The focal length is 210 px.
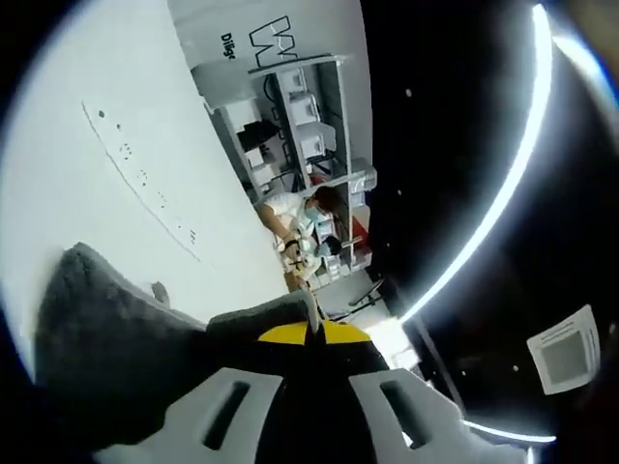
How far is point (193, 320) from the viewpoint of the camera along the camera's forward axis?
189 mm

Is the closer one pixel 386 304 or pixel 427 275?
pixel 427 275

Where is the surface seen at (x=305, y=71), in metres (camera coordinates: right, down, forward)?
(-0.084, -1.834, 1.805)

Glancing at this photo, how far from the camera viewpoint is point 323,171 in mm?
3050

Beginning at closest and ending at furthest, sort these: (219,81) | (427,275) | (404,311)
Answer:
(219,81), (427,275), (404,311)

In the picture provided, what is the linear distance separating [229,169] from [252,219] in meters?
0.248

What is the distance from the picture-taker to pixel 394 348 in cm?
481.6

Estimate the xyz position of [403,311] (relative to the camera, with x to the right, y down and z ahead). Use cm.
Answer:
(241.4, 211.2, 474.6)

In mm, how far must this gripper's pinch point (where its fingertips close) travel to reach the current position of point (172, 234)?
210

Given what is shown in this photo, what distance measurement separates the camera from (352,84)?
216.6 cm

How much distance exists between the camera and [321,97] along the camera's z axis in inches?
82.12

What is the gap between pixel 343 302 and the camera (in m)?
5.477

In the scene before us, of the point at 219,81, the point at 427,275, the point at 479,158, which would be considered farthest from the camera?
the point at 427,275

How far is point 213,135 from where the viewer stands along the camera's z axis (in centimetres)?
61.7

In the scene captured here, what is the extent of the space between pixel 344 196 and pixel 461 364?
451.3 cm

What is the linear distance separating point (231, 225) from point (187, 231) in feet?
0.852

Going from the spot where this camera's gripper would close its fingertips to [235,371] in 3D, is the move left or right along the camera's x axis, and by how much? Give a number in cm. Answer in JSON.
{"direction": "left", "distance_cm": 2.5}

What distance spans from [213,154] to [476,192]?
8.134 feet

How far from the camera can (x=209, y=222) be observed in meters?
0.371

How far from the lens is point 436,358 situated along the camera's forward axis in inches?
144.89

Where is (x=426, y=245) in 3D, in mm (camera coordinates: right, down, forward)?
(1901, 220, 3055)

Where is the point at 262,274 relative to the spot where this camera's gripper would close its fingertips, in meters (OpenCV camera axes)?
(-0.163, 0.090, 0.534)

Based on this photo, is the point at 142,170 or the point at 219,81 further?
the point at 219,81

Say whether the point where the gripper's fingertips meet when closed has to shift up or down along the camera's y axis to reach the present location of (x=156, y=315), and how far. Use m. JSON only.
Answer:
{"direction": "down", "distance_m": 0.023}

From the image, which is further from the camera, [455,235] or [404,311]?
[404,311]

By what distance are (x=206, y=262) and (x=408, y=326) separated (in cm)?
597.3

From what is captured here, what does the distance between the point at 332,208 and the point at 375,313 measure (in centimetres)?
502.7
